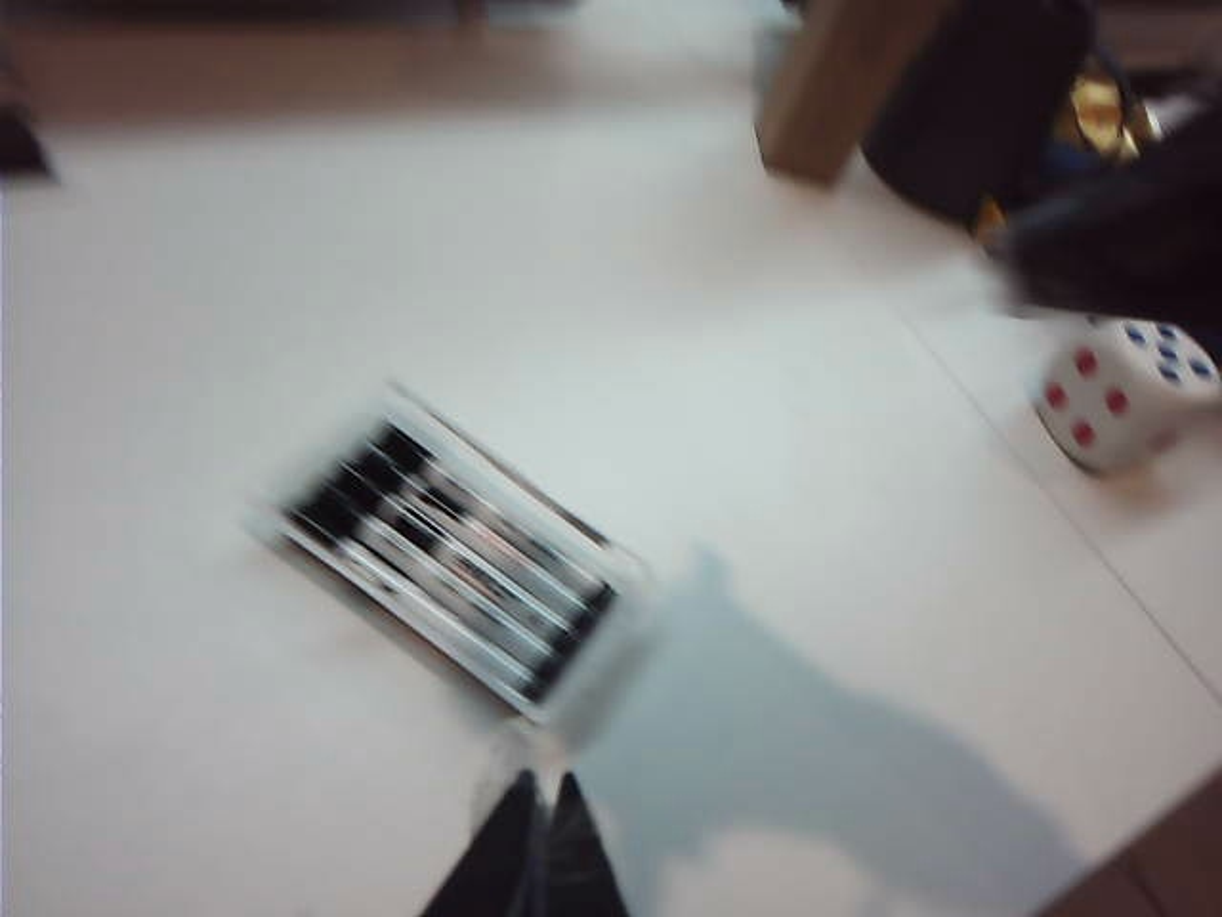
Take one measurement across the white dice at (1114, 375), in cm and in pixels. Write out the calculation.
Actual size: about 9.5 cm
Edges: (1078, 327), (1163, 440)
Size in the image = sqrt((1163 - 1078)^2 + (440 - 327)^2) = 141 px
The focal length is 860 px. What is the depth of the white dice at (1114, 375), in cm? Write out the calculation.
Depth = focal length * actual size / size in the image = 860 * 9.5 / 141 = 57.9 cm
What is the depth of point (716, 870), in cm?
38.2
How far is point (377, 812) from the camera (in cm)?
35.6
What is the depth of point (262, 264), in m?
0.49
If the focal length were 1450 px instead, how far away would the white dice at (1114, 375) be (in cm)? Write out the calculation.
Depth = focal length * actual size / size in the image = 1450 * 9.5 / 141 = 97.7 cm
